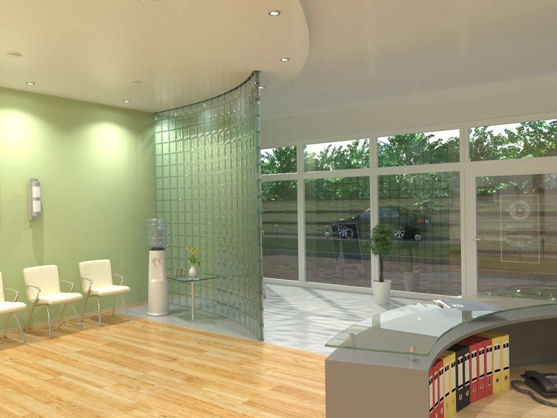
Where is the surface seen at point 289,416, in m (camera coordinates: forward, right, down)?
(3.91, 0.09, 1.66)

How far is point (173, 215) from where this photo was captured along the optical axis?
8403mm

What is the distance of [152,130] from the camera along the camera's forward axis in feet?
28.4

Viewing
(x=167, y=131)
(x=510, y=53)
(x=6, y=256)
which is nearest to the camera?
(x=510, y=53)

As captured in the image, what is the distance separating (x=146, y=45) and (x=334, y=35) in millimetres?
1980

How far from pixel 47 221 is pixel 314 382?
15.4 feet

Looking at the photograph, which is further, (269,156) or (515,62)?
(269,156)

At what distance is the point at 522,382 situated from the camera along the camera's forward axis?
2594 mm

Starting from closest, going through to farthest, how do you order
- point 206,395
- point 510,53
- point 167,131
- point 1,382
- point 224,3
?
1. point 224,3
2. point 206,395
3. point 1,382
4. point 510,53
5. point 167,131

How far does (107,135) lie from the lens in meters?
7.94

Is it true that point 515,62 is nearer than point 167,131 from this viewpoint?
Yes

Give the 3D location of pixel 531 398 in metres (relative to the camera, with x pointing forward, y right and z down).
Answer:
(2.43, 1.26, 0.94)

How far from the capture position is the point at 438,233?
27.4 ft

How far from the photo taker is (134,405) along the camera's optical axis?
419 centimetres

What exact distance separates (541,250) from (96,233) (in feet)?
22.6

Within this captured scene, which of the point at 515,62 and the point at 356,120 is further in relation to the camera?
the point at 356,120

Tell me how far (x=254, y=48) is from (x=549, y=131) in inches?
190

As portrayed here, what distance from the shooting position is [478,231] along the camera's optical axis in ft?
26.1

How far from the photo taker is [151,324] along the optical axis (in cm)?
702

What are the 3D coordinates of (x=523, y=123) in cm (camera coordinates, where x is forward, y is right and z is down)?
(753, 376, -131)

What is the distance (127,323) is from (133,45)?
4013 millimetres

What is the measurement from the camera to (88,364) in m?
5.29

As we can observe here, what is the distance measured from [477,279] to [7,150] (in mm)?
7315
